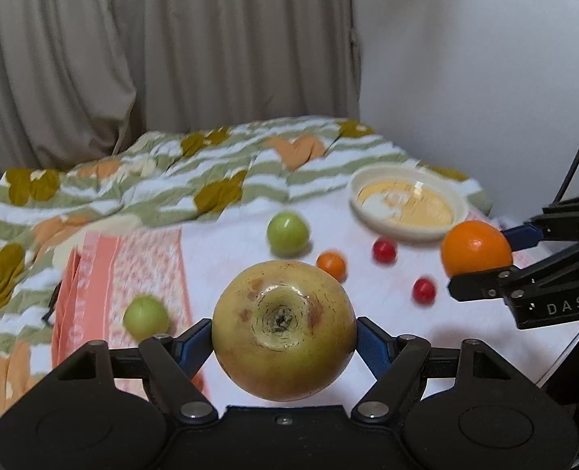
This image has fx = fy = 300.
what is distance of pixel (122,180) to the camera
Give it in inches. Depth: 35.4 inches.
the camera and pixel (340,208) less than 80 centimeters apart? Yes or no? yes
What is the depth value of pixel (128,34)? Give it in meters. The camera is 0.961 meters from pixel (128,34).
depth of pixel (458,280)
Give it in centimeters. About 17.1 centimeters from the camera.
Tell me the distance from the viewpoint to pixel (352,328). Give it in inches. Pixel (352,328) sits about 4.9 inches away.
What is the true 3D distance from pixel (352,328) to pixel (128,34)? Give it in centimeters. Looks like 145.4 centimeters.
